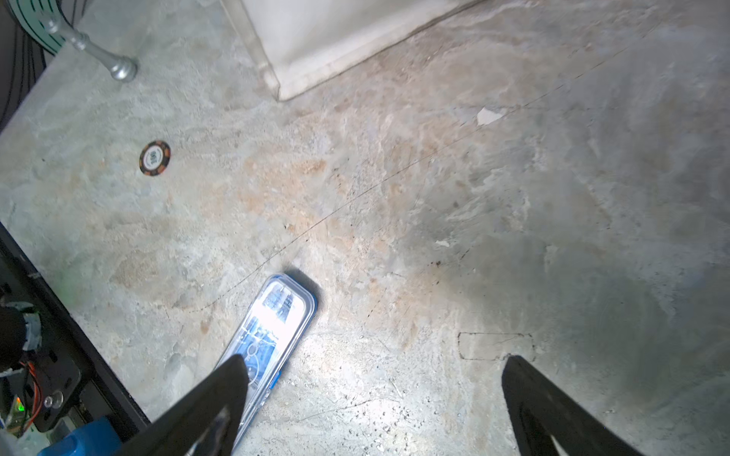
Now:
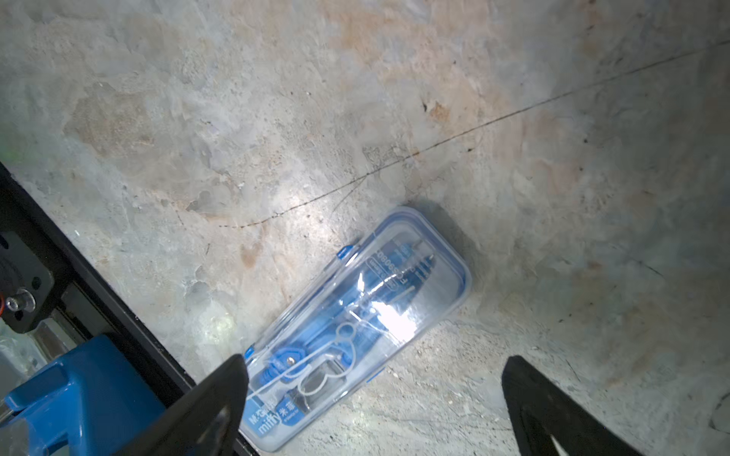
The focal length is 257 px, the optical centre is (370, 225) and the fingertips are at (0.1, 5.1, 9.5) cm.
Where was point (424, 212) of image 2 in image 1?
[289, 274]
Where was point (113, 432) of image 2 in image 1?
out of view
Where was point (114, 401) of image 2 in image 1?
out of view
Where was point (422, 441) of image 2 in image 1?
[317, 434]
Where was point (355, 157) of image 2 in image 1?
[257, 256]
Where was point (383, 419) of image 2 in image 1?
[290, 424]
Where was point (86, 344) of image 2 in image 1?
[90, 424]
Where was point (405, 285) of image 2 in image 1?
[281, 313]
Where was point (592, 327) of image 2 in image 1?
[384, 314]
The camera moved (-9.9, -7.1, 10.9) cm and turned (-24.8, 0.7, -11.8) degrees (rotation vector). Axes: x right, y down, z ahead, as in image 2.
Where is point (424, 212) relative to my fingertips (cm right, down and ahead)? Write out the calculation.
In image 1: (289, 274)
Lens distortion: small
Without the rotation = (289, 274) rotated by (24.8, -0.7, 11.8) degrees = (287, 143)
Parallax in x = 287 - 424 = -137 px
Pixels from centre = 287 - 370 = -83 px
Depth = (focal length * move right - pixels from centre * move ahead) / parallax = (257 * (-9.9) - (-83) * 10.9) / (-137) = (-2544.3 - (-904.7)) / (-137) = -1639.6 / (-137) = 12.0 cm
Right of the camera = (x - centre x) * depth / focal length = (424 - 370) * 12.0 / 257 = 2.5 cm
Down from the camera = (y - centre y) * depth / focal length = (212 - 225) * 12.0 / 257 = -0.6 cm
Offset = (right, down, depth) - fingertips = (2.5, -0.6, 12.0) - (0.1, 5.1, 9.5) = (2.4, -5.7, 2.5) cm
Between the fingers? no
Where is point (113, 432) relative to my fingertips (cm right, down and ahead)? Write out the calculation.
In image 1: out of view, so can't triangulate
Estimated depth: about 15.3 cm
Right of the camera: about -15.4 cm
Down from the camera: about 11.5 cm
Offset = (right, down, depth) - fingertips = (-15.4, 11.5, 15.3) - (0.1, 5.1, 9.5) = (-15.5, 6.4, 5.8) cm
Between the fingers? no
